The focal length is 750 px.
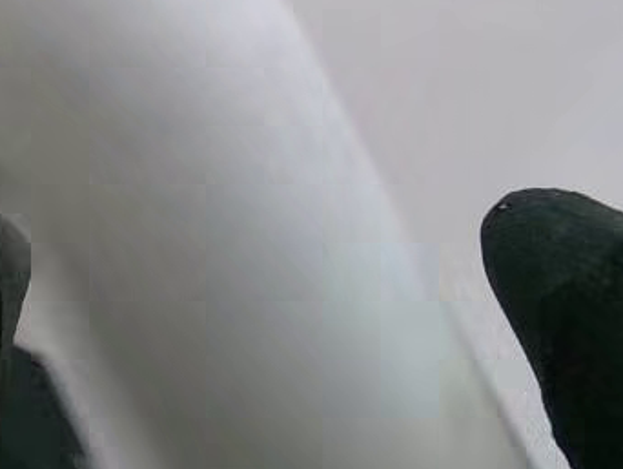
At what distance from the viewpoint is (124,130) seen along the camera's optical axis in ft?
0.309

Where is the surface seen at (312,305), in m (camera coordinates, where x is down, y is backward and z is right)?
(0.009, -0.097, 0.000)

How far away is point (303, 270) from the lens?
0.098 meters

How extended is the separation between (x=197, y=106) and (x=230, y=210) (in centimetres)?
1.4

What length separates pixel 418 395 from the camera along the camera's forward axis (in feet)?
0.339

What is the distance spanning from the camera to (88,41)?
9.5cm

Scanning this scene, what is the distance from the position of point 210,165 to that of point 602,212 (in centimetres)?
4.7

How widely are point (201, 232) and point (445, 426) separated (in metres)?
0.042

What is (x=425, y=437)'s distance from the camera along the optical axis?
0.103m

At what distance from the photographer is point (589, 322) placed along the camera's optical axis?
0.276 ft

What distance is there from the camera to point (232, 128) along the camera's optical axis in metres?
0.097

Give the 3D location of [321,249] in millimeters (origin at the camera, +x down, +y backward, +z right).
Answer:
(2, -99, 1)

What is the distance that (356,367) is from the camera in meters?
0.099

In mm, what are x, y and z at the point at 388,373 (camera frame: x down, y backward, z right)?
(18, -101, 10)

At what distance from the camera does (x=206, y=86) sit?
0.318ft
